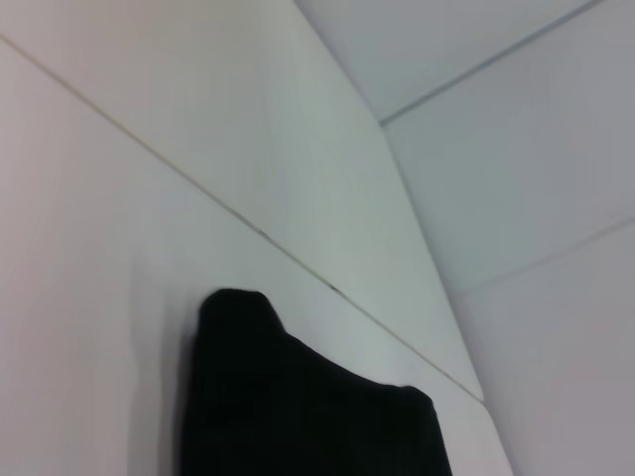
distance from camera to the surface at x=524, y=63	1.065 metres
the surface at x=383, y=288 distance from viewpoint	0.672 metres
the surface at x=178, y=384 compared to the surface at x=444, y=199, nearer	The surface at x=178, y=384
the surface at x=131, y=210 range from camera	0.304 metres
the surface at x=320, y=143 depth estimate	0.709 metres
camera-to-surface at x=388, y=127 distance	1.169 metres
